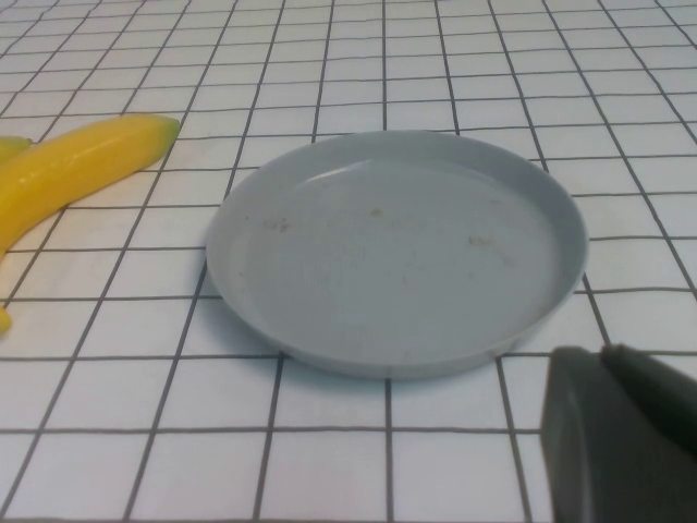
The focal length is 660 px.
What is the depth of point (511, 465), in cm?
25.0
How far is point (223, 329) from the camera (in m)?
0.313
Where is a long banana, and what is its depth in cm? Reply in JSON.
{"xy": [71, 166], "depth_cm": 38.3}
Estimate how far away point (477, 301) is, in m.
0.314
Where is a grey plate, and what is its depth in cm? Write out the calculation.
Position in the image: (386, 255)
Edges: (207, 254), (586, 254)
Apparent size = 586 - 207 = 379 px
True size ≈ 18.3 cm
Depth = focal length * true size / apparent size = 660 * 18.3 / 379 = 31.9 cm
